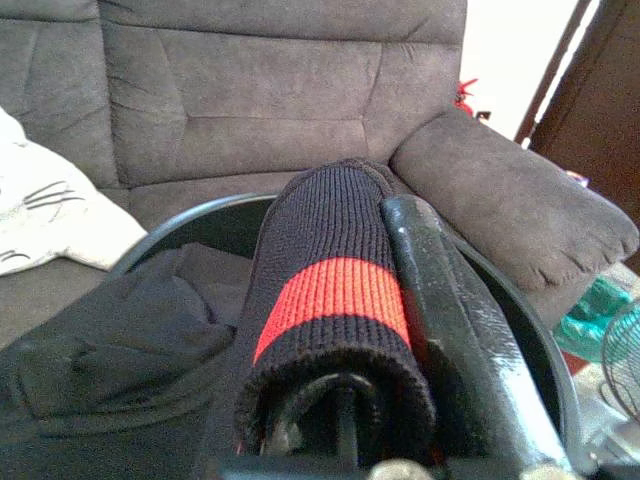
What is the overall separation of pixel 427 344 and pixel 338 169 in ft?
0.170

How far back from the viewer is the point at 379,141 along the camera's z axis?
1.046 m

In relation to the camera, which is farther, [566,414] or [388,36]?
[388,36]

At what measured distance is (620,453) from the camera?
95.0cm

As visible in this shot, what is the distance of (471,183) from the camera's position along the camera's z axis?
2.954 ft

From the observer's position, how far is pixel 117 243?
0.652m

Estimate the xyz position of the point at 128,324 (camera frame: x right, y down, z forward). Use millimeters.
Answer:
(-91, 42, 192)

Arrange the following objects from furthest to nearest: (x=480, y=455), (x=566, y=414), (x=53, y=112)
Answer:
(x=53, y=112)
(x=566, y=414)
(x=480, y=455)

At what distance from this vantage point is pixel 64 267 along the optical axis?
633 millimetres

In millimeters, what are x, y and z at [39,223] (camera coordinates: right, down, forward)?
(-409, -18, 586)

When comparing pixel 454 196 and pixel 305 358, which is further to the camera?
pixel 454 196

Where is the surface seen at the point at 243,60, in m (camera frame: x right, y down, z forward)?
(-0.168, -0.381, 0.877)

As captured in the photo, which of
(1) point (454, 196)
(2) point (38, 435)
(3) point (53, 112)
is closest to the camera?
(2) point (38, 435)

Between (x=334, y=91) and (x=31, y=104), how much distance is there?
61.7cm

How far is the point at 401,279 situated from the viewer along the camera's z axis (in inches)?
2.56

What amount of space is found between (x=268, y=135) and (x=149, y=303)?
30.02 inches

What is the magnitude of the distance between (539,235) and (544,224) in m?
0.027

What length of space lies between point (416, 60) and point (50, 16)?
794 mm

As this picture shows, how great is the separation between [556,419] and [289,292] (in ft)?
0.780

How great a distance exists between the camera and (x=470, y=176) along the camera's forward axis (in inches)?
35.85

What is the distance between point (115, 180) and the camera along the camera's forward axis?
870mm

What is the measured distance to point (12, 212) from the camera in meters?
0.554
